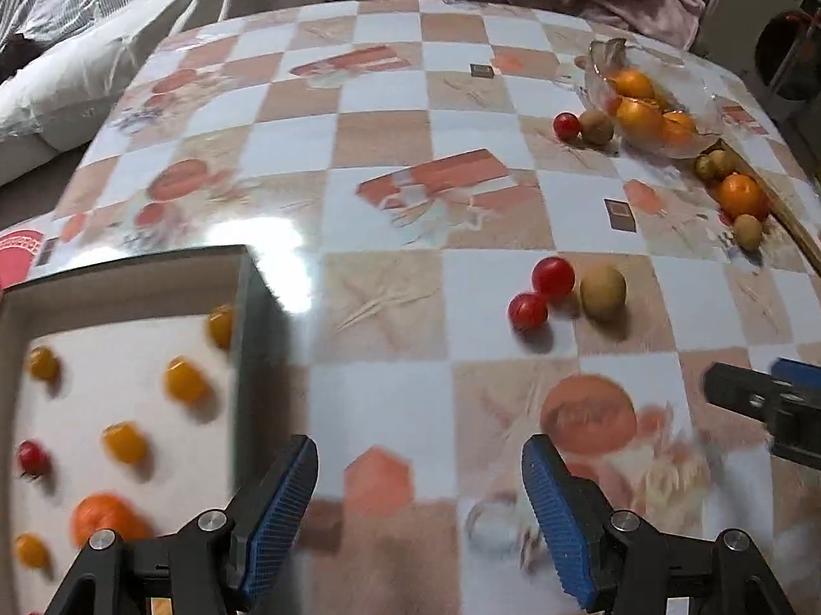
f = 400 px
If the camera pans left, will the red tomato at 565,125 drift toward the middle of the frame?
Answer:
no
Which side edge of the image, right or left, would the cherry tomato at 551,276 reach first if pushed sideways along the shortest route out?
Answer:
right
